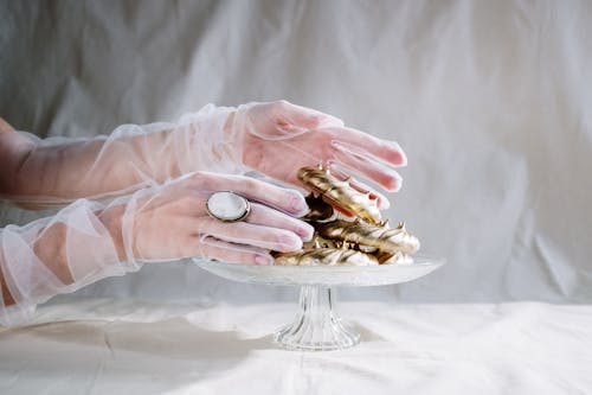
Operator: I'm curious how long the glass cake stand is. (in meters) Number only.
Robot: 0.24
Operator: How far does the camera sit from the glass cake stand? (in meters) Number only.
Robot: 1.28
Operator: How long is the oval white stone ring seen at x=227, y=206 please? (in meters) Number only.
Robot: 0.04
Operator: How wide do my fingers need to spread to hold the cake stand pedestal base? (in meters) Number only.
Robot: 0.08
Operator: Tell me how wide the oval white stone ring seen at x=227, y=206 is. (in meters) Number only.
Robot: 0.03
